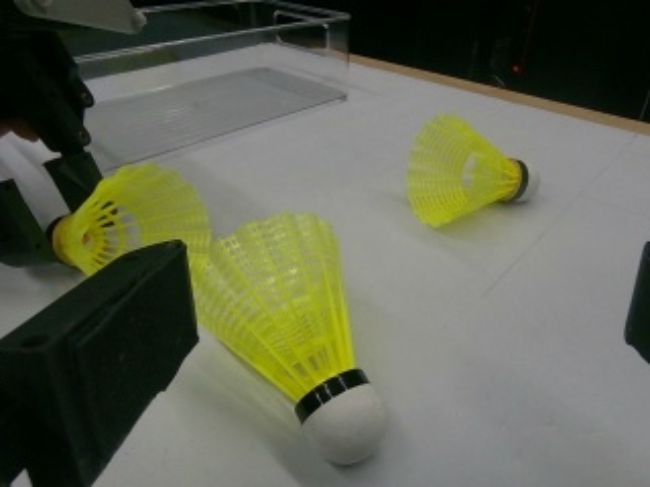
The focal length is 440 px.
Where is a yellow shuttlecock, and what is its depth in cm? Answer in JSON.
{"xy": [462, 175], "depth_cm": 26.3}
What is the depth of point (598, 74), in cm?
149.0
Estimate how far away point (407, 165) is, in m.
0.33
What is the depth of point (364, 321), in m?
0.20
